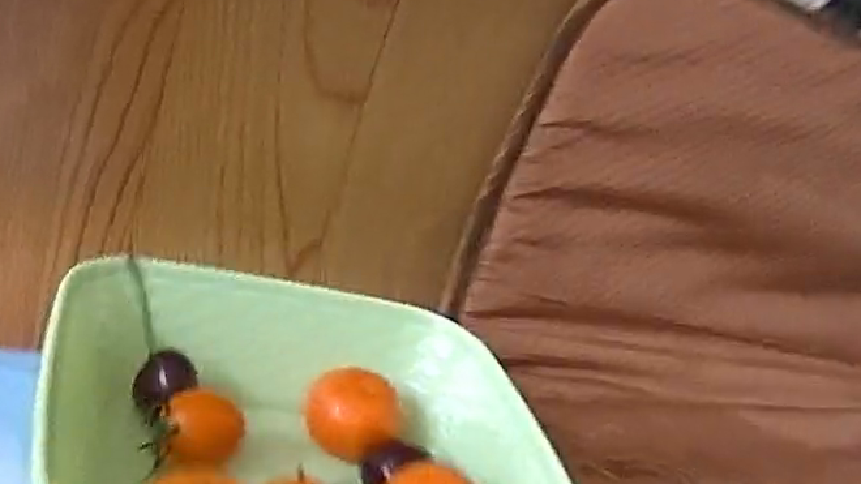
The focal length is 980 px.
**The gripper's maximum opening is 2.6 centimetres. Is the orange tomato seen at (351, 408) too wide to go between the fingers?**
yes

**To move the orange tomato seen at (351, 408) onto the spot where the green dish seen at (257, 338) is, which way and how far in camera left/right, up/down and forward/back? I need it in cm. Count right and up and forward as positive.**
(-3.9, 2.7, 2.1)

